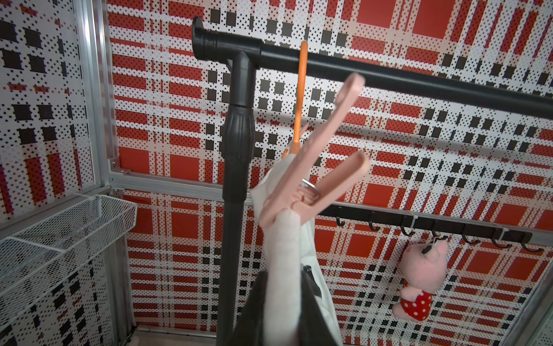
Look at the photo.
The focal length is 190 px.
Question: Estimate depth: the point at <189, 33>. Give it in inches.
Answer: 15.1

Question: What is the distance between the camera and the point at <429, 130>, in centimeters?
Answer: 44.0

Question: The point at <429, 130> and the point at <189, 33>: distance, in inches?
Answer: 21.6

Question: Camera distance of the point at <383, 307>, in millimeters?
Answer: 620

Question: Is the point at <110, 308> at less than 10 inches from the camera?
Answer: No.

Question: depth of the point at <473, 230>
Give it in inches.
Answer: 18.9

